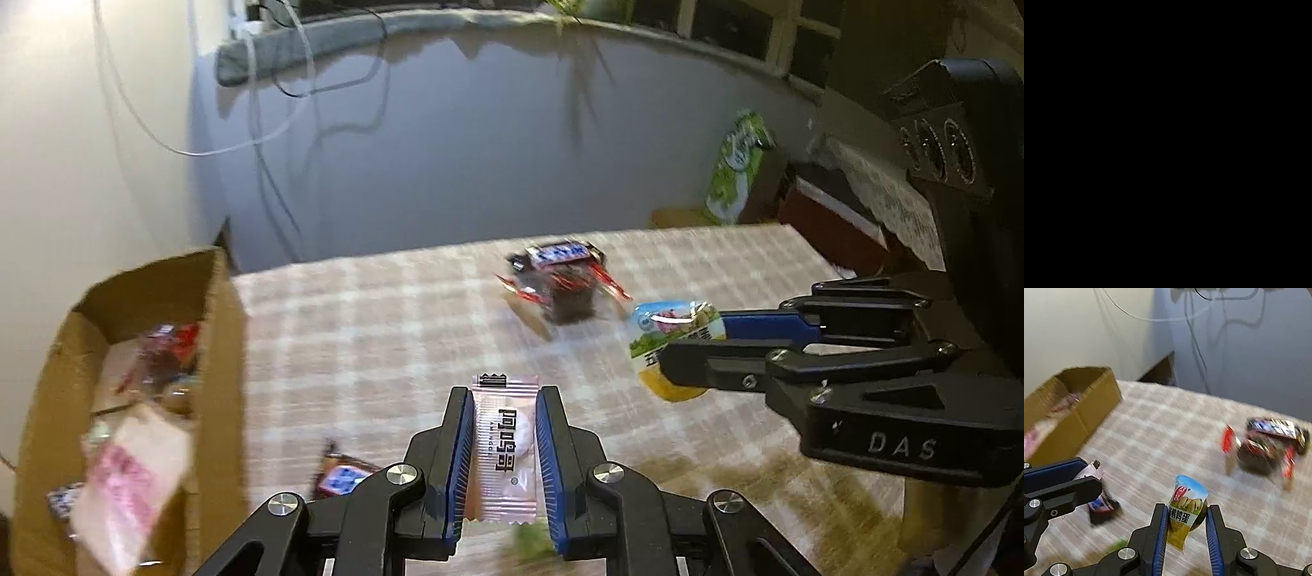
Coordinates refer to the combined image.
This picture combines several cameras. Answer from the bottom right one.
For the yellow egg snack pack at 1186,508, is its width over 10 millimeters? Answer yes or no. yes
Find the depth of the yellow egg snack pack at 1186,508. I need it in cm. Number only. 11.5
